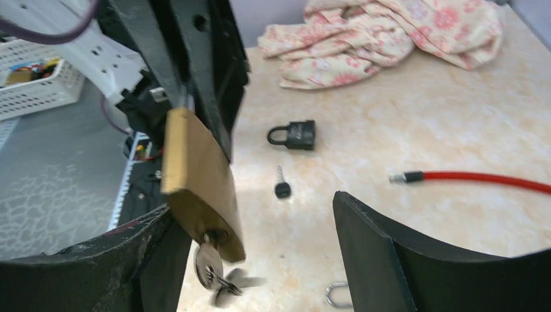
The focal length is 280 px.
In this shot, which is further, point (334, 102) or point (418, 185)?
point (334, 102)

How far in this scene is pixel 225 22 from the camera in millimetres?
179

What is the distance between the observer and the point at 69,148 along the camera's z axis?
60.5 centimetres

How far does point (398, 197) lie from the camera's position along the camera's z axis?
0.433 m

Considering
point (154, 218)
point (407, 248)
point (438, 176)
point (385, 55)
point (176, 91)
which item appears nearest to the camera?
point (407, 248)

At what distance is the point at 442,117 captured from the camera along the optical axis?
496 mm

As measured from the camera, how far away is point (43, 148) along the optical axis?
618mm

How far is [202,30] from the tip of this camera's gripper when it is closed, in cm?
10.0

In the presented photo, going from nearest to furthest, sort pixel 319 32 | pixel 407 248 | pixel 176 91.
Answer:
pixel 407 248
pixel 176 91
pixel 319 32

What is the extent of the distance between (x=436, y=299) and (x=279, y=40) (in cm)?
65.4

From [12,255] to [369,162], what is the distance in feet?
2.084

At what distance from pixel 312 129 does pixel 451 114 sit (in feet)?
0.821

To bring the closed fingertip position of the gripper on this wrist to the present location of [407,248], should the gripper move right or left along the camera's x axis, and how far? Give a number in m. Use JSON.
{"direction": "right", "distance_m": 0.039}

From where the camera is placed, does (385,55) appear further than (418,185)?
Yes

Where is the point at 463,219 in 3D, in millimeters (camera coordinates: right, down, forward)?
(270, 88, 399)

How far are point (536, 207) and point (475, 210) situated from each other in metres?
0.080

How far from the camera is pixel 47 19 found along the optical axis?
1.178 ft

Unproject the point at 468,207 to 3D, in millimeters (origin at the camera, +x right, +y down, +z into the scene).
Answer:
(283, 72, 407)

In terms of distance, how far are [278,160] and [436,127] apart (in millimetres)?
284

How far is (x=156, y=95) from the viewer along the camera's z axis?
0.552 feet

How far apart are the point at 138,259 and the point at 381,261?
2.89 inches

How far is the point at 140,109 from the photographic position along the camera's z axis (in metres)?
0.446

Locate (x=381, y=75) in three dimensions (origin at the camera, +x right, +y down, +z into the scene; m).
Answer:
(0.217, -0.168, 0.573)

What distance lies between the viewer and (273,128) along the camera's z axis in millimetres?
528

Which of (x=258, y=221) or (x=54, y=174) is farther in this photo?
(x=54, y=174)

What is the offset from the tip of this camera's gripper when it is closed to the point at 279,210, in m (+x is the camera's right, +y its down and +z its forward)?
(0.009, 0.065, 0.305)

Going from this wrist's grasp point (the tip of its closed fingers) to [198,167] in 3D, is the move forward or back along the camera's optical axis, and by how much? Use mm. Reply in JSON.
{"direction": "back", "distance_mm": 38}
